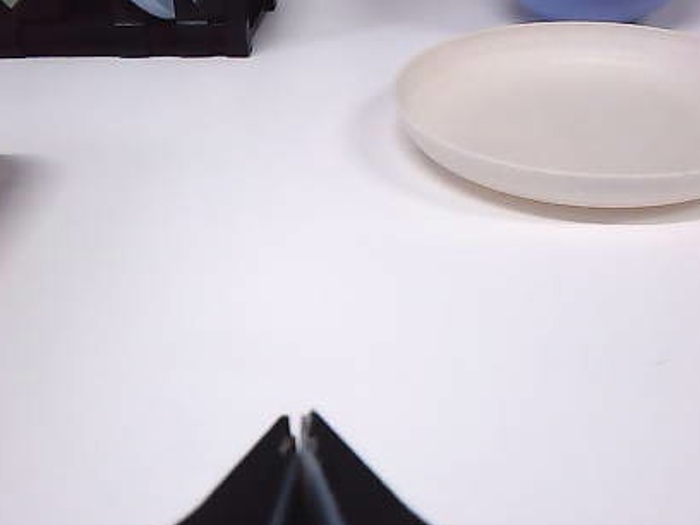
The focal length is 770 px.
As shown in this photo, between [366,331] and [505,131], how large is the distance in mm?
181

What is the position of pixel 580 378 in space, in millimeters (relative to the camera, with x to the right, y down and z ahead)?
(80, 41, 276)

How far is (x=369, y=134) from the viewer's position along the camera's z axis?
0.441 metres

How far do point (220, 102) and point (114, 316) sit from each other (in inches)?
8.60

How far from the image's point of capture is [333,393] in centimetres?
27.3

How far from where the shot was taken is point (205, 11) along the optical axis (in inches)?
21.77

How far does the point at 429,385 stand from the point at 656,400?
0.075 m

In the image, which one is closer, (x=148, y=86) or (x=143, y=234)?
(x=143, y=234)

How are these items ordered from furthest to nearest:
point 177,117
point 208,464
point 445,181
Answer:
point 177,117 → point 445,181 → point 208,464

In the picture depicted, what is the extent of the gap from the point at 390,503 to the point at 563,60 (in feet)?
1.434

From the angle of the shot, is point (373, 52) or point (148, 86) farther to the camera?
point (373, 52)

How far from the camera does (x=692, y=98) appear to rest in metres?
0.444

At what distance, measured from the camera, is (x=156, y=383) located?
278 mm

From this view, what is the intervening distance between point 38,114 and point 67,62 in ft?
0.302

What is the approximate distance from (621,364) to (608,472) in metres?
0.051

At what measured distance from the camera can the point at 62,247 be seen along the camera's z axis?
355 mm

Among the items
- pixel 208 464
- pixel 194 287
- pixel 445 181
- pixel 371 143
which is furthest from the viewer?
pixel 371 143

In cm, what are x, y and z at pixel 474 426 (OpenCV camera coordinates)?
(4.1, 5.4, 25.8)

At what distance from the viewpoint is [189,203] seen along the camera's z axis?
386mm

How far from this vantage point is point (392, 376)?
279 mm

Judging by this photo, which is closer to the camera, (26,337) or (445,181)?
(26,337)

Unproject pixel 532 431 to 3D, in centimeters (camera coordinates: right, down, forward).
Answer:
(5.9, 5.5, 25.6)

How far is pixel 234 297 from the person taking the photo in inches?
12.60
